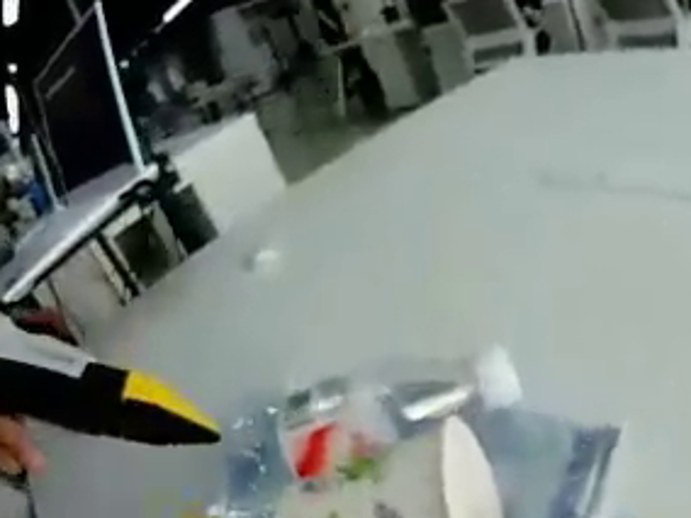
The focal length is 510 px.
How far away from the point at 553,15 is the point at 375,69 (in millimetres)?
1775

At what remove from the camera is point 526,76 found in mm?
918

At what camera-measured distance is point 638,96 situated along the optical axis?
0.618m

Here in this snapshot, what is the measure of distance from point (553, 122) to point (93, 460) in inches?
26.33

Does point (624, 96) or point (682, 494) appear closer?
point (682, 494)

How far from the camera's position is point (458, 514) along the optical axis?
0.521 feet

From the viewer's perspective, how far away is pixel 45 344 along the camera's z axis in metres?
0.216

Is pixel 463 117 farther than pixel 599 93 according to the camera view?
Yes

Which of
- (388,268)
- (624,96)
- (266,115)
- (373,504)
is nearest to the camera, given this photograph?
(373,504)

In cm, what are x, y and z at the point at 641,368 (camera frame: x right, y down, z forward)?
(16.4, 6.0, 24.9)

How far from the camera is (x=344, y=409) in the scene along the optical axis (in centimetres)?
22.7

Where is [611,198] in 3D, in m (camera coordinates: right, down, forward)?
(0.236, -0.059, 0.416)

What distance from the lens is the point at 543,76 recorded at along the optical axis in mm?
878

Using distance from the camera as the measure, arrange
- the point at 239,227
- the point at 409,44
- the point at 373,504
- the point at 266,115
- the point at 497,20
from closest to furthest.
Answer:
the point at 373,504
the point at 239,227
the point at 497,20
the point at 409,44
the point at 266,115

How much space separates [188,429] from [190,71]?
5.438 m

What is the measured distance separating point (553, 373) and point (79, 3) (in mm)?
817

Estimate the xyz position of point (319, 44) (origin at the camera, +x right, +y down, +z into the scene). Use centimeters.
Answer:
(-31.2, -226.7, 512.1)

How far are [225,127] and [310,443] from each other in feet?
6.746

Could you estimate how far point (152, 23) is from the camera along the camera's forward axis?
4.704 meters

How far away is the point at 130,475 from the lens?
0.359 m

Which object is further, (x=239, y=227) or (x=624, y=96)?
(x=239, y=227)

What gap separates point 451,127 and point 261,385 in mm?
550

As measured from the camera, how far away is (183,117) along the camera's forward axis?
5.051m
